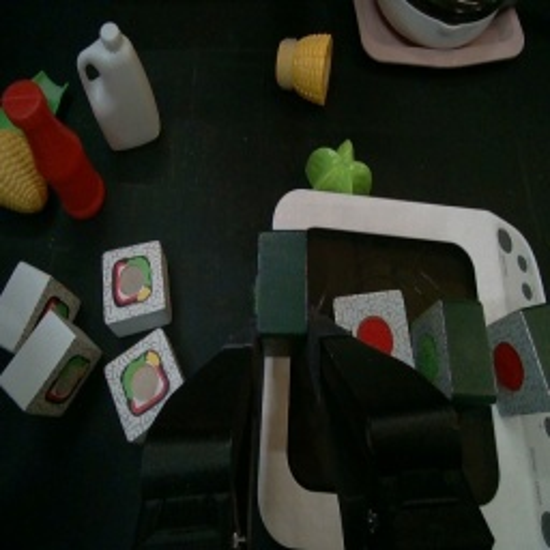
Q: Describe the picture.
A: A black gripper holds a dark green block above a white-framed toy panel on a black surface, with toy food, bottles and patterned blocks around it.
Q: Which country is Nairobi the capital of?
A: Kenya
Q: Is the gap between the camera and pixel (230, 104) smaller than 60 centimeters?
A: Yes.
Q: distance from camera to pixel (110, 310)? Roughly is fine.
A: 21 centimeters.
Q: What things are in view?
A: Toy bottles, toy food, patterned blocks, a bowl, a white-framed panel, a gripper
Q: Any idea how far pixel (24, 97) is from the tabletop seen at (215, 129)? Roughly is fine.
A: 13 centimeters.
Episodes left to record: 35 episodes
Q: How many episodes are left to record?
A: 35 episodes
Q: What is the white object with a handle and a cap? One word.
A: Jug
